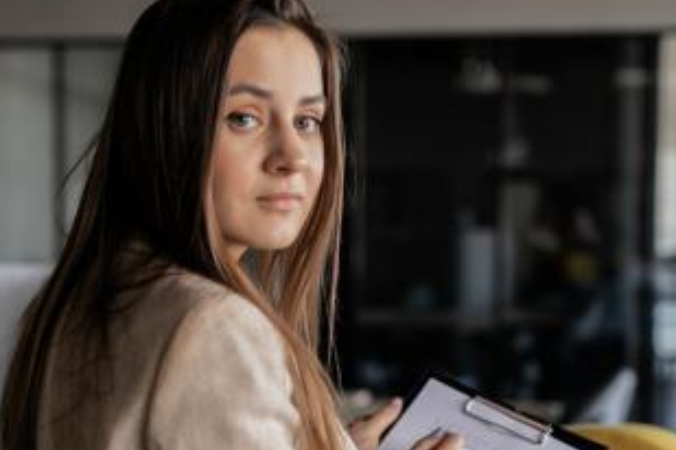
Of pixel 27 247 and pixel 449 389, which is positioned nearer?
pixel 449 389

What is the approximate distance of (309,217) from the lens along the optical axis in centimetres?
141

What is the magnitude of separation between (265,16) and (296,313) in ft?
1.08

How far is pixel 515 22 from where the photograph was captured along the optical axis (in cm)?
805

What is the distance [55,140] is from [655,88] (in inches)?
148

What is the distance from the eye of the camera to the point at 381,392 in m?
8.19

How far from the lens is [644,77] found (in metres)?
7.91

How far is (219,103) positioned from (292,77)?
0.09 m

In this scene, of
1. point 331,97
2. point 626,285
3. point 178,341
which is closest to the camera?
point 178,341

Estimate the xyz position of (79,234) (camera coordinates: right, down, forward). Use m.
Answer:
(-0.25, 0.01, 1.27)

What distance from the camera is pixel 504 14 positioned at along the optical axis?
807 centimetres

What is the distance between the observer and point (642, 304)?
26.1 ft

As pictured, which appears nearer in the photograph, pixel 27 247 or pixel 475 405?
pixel 475 405

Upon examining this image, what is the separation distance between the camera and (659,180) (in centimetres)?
790

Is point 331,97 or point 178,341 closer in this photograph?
point 178,341

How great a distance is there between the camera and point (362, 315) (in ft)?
27.2

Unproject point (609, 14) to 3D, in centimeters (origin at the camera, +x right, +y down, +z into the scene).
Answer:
(161, -124, 794)

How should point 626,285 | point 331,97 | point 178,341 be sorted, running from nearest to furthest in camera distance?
point 178,341
point 331,97
point 626,285

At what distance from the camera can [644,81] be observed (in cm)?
791

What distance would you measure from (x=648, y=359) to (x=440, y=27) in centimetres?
237

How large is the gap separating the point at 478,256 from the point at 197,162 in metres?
7.04

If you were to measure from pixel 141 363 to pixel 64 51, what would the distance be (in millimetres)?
7721

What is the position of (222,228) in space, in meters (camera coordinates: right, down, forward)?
(-0.11, 0.00, 1.26)
